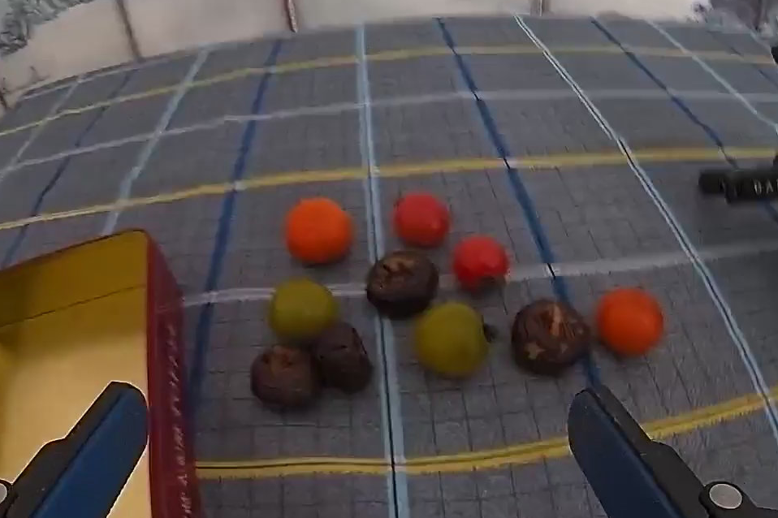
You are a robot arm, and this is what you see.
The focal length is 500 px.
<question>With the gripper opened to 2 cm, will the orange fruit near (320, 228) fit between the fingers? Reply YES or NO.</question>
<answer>NO.</answer>
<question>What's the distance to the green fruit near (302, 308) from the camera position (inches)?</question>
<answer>From the viewpoint of this photo, the green fruit near (302, 308) is 9.8 in away.</answer>
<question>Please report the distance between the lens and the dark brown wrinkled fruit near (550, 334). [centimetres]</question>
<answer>The dark brown wrinkled fruit near (550, 334) is at a depth of 22.6 cm.</answer>
